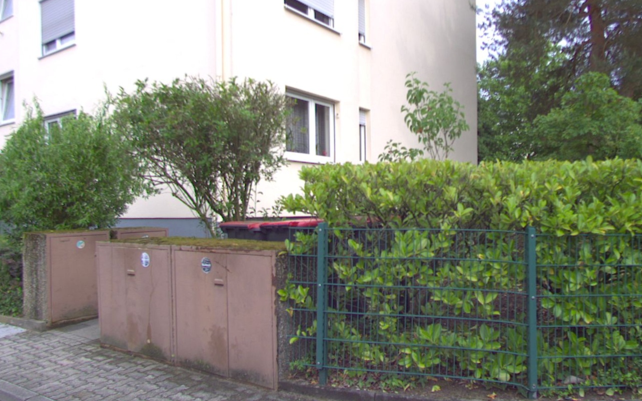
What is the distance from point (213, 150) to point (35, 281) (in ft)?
9.60

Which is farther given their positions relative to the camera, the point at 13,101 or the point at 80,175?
the point at 13,101

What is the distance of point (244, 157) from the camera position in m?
5.15

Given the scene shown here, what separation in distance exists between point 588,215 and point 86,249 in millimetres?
5746

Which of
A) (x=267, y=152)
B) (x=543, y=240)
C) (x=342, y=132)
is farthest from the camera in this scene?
(x=342, y=132)

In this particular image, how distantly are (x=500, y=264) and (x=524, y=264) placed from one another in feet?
0.52

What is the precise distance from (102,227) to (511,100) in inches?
1241

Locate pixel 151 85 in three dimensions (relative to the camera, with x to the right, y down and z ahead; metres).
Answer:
(-1.57, -1.04, 4.79)

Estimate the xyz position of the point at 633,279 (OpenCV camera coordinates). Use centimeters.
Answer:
(222, 54, 339)

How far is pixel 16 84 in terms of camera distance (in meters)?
13.7

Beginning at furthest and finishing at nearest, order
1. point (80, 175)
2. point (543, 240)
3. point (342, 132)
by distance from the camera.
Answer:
point (342, 132) → point (80, 175) → point (543, 240)

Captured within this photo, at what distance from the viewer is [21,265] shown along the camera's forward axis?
267 inches

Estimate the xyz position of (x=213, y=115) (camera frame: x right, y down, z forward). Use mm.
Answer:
(-1037, -803, 4924)

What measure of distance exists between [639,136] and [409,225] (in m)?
5.37

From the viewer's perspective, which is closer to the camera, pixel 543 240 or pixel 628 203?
pixel 628 203

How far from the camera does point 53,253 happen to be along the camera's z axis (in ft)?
20.1

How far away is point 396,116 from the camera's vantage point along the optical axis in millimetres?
12654

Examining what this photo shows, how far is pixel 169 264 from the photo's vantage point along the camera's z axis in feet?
14.7

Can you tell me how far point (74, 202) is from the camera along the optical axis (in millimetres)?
7151

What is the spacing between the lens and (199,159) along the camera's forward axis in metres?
4.80

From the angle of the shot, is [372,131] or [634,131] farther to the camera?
[372,131]

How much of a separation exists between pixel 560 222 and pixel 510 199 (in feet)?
1.18

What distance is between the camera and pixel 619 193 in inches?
142
